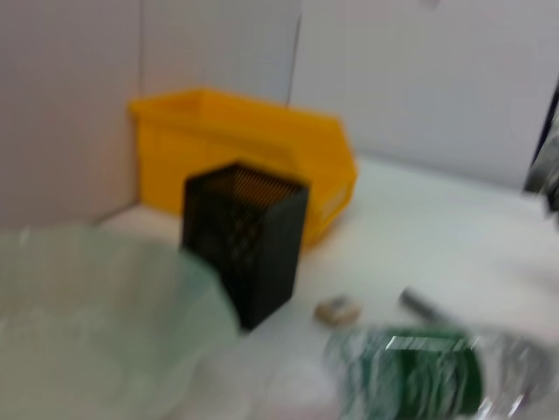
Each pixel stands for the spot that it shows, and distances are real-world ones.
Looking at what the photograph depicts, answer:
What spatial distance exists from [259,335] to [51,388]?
16.4 centimetres

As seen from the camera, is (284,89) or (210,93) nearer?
(210,93)

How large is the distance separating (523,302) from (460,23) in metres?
0.432

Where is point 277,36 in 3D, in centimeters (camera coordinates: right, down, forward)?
(0.6, -27.7, 84.1)

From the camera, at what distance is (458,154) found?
2.773ft

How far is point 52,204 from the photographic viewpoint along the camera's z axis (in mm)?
491

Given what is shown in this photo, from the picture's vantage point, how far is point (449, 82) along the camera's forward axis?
81.9 centimetres

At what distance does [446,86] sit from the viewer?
2.694ft

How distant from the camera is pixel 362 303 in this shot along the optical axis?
0.523 meters

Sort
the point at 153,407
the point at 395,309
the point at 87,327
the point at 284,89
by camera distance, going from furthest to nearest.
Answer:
the point at 284,89 → the point at 395,309 → the point at 87,327 → the point at 153,407

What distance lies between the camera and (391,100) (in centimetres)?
85.4

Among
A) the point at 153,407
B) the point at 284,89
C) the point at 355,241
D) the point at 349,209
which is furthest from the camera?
the point at 284,89

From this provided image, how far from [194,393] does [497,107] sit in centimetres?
65.2

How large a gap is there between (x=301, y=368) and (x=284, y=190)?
0.159 m

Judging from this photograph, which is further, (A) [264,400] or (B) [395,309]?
(B) [395,309]

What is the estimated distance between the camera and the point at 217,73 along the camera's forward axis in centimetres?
70.3

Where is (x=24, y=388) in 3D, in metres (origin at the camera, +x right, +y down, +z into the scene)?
(-0.162, 0.115, 0.350)

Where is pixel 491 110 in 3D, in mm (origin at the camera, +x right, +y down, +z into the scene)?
(330, -153, 813)

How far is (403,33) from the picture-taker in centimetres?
82.0

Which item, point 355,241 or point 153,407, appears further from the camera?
point 355,241

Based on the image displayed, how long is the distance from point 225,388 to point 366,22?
64.4 cm

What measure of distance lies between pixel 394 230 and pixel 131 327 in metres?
0.436

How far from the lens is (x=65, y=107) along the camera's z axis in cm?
47.6
